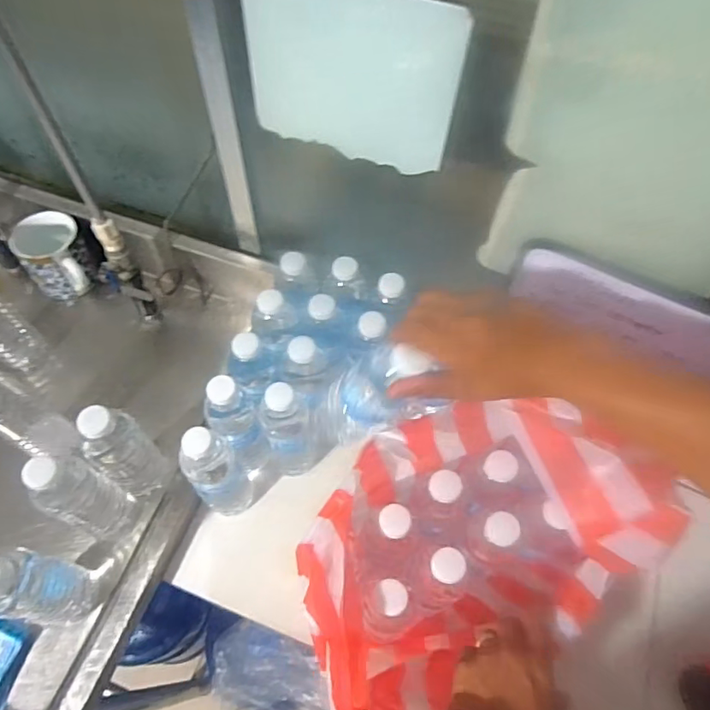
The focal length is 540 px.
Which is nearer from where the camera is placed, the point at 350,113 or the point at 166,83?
the point at 350,113

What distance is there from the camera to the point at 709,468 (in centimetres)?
34.6

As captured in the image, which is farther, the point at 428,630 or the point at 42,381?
the point at 42,381

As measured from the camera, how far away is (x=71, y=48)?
0.640 m

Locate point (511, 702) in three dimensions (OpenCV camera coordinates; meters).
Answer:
(0.121, 0.268, 0.415)

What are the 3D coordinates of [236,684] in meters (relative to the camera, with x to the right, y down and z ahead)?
(-0.210, 0.582, 0.936)

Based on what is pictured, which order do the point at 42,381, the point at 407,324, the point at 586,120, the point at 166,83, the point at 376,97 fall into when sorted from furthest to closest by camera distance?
the point at 42,381, the point at 166,83, the point at 376,97, the point at 586,120, the point at 407,324

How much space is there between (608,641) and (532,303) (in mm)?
496

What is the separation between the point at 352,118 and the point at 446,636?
0.573m

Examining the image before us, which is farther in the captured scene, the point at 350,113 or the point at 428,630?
the point at 428,630

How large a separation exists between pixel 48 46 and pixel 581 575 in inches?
32.65

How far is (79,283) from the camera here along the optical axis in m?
0.766

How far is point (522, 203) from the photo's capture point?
0.545 meters

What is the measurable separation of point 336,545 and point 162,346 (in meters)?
0.477

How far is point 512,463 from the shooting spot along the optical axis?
54.1cm

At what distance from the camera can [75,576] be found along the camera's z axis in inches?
22.08

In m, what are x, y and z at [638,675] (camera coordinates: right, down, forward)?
(0.330, 0.374, 0.634)

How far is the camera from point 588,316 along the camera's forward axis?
59.8 centimetres

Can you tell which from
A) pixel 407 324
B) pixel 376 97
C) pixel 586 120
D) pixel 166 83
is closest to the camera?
pixel 407 324

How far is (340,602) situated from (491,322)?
0.254 meters

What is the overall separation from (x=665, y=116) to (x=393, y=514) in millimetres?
411

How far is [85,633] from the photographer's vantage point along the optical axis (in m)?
0.594

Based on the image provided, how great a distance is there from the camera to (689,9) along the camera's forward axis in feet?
1.255
